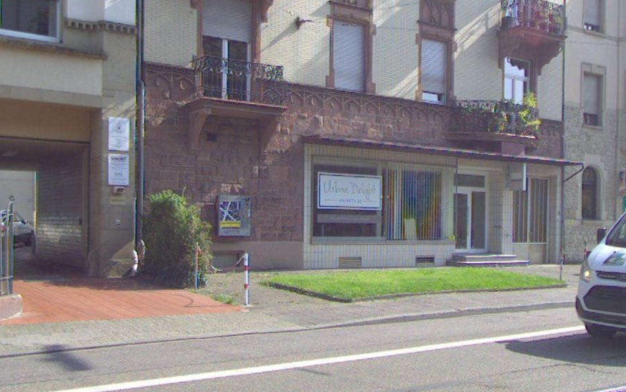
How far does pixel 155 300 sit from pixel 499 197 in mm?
15590

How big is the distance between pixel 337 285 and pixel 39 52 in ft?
27.6

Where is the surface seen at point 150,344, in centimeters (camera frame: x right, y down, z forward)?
(-204, 179, 858)

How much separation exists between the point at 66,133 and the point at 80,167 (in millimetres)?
863

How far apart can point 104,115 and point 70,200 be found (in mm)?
4468

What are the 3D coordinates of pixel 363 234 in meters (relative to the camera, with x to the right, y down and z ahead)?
(1.80, 1.31, 24.91)

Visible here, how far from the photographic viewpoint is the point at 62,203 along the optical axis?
20.7m

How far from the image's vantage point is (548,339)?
30.1ft

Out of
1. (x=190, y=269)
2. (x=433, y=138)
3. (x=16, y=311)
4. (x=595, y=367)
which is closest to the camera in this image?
(x=595, y=367)

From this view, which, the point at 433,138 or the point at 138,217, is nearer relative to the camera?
the point at 138,217

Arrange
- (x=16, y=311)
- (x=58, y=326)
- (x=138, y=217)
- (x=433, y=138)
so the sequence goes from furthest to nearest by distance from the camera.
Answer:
(x=433, y=138), (x=138, y=217), (x=16, y=311), (x=58, y=326)

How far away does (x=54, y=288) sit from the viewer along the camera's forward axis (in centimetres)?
1327

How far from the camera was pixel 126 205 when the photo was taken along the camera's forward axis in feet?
54.3

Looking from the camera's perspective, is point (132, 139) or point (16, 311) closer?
point (16, 311)

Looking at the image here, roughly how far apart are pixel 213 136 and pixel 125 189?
9.42 feet

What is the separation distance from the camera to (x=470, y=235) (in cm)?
2525

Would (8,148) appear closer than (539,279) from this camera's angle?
No

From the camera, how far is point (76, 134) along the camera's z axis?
16.9m

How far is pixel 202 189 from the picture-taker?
59.1 ft

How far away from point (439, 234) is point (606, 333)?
44.0ft

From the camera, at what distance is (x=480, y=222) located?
24.8m

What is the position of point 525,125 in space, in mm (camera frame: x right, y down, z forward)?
(7346, -2335, 24320)

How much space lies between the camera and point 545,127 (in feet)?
84.9
